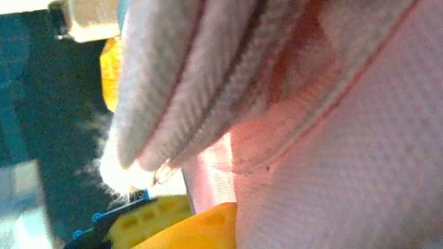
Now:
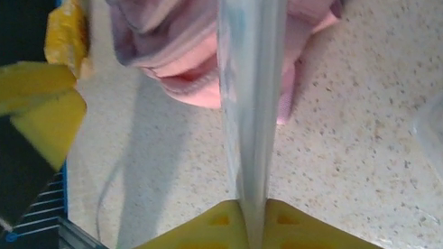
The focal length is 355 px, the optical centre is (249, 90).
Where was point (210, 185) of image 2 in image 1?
out of view
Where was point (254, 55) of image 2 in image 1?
moved
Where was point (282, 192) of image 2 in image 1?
out of view
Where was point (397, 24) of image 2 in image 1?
out of view
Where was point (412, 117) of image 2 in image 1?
out of view
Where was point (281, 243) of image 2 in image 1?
on the gripper
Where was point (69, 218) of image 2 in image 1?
out of view
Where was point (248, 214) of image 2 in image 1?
on the gripper
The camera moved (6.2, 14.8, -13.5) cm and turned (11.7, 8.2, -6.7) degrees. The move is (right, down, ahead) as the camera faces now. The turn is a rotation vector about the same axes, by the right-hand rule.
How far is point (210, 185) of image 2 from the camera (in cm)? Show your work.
Match in image 1: out of view, so can't triangulate
Estimated depth ≈ 34.7 cm
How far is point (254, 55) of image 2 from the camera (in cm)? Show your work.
Match in image 1: it moved, so can't triangulate
Estimated depth ≈ 8.1 cm
